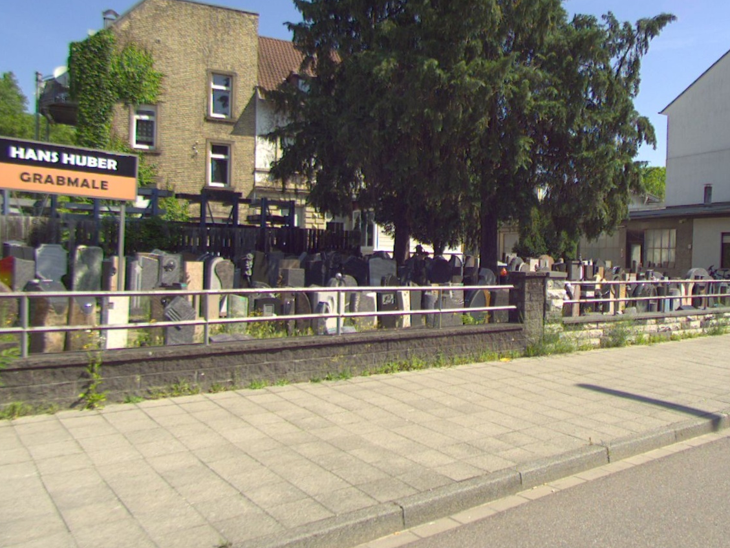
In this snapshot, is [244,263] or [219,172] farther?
[219,172]

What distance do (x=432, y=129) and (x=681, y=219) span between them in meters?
19.3

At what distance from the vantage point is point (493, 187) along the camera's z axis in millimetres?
13683

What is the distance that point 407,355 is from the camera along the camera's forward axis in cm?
760

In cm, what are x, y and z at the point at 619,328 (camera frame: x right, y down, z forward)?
(401, 83, 971)

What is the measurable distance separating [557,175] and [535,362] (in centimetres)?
829

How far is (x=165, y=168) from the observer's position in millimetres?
29567

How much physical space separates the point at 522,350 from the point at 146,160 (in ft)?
80.1

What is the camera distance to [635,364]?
27.0 ft

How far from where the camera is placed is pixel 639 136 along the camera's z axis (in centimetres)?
1340

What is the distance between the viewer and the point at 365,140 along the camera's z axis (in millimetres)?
15274

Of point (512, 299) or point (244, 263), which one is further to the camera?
point (244, 263)

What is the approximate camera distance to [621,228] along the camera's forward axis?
31.1 metres

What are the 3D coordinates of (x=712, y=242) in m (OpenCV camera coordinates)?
(15.20, -1.29, 26.56)

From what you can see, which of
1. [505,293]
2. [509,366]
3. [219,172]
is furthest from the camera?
[219,172]

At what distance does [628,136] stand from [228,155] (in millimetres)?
20848

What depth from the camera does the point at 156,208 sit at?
96.7ft

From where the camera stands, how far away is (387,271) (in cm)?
1483

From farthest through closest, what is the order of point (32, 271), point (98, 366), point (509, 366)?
1. point (32, 271)
2. point (509, 366)
3. point (98, 366)

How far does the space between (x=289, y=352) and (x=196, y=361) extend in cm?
95

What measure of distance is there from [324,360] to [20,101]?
30920mm

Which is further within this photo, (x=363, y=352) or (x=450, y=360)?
(x=450, y=360)

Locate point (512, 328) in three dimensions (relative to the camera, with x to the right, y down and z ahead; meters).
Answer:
(1.99, 0.71, 8.47)
